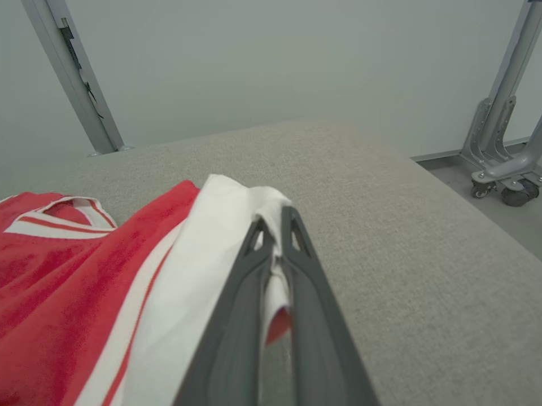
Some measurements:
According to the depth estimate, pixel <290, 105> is 26 inches from the camera.
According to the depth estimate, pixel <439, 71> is 26 inches from the camera.
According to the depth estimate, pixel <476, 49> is 26 inches from the camera.
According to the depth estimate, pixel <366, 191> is 10 inches from the camera.
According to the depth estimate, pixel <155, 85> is 22 inches from the camera.
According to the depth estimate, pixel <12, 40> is 19 inches from the camera.
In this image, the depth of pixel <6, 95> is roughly 20 inches.
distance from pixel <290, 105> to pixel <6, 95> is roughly 22 inches
